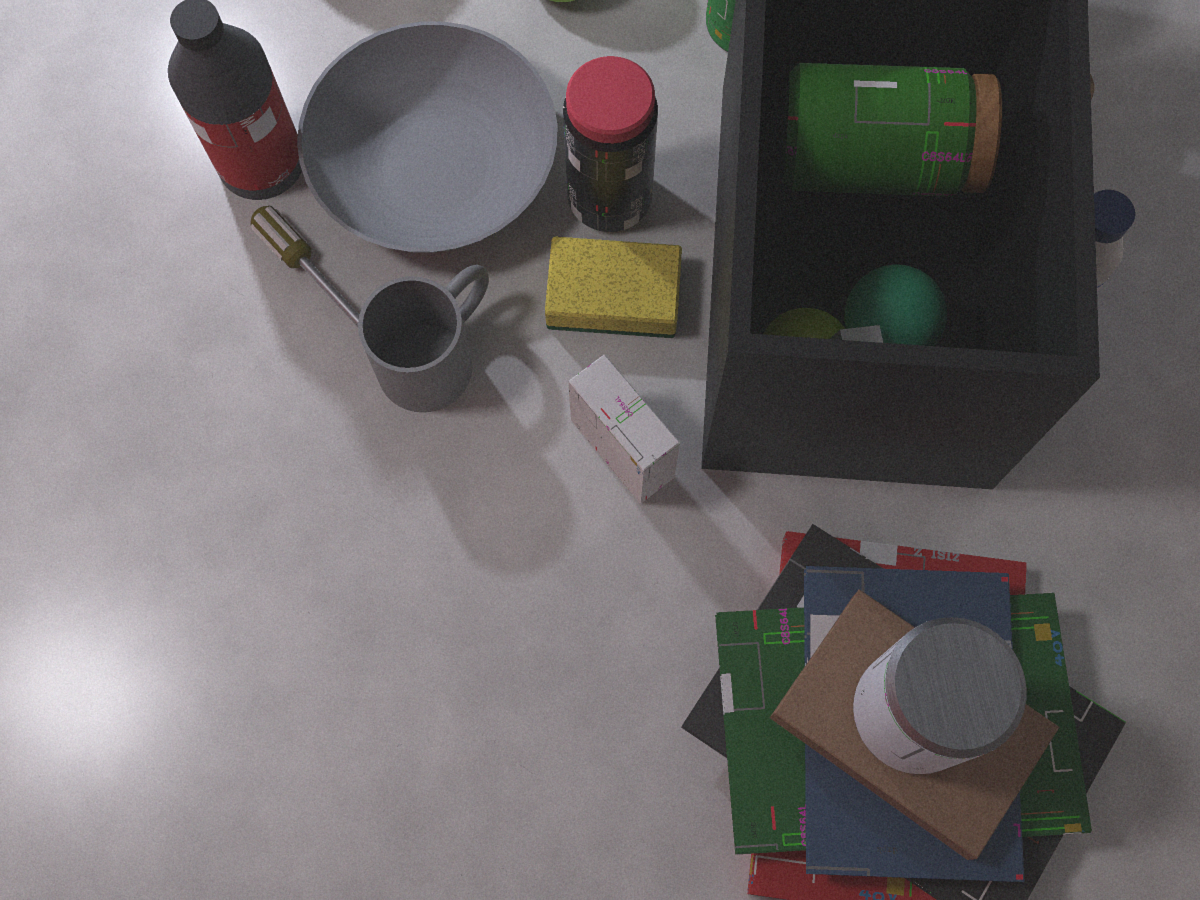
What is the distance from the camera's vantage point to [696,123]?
1056 millimetres

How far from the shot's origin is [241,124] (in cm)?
94.1

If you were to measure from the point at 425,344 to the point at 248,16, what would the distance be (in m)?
0.309

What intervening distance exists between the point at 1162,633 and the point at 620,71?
514 mm

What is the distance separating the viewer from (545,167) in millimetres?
994

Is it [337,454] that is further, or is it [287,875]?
[337,454]

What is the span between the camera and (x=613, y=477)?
97.3cm

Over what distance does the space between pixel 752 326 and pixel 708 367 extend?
5.3 centimetres

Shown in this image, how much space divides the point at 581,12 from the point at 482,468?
1.217 ft

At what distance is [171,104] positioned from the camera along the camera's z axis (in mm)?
1062

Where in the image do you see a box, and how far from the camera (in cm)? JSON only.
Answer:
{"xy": [623, 428], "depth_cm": 89.9}

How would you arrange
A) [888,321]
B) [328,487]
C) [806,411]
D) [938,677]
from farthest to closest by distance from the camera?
[328,487], [888,321], [806,411], [938,677]

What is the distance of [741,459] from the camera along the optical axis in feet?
3.110

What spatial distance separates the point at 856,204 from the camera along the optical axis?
1.032m

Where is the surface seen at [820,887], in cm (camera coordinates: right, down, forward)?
(13.6, 27.0, 87.4)

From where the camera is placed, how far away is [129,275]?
3.347 feet

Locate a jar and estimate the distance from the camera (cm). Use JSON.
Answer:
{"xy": [890, 129], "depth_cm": 84.3}

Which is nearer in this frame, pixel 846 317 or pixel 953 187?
pixel 953 187

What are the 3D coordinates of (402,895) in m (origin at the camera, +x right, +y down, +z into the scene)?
(-0.124, 0.281, 0.892)
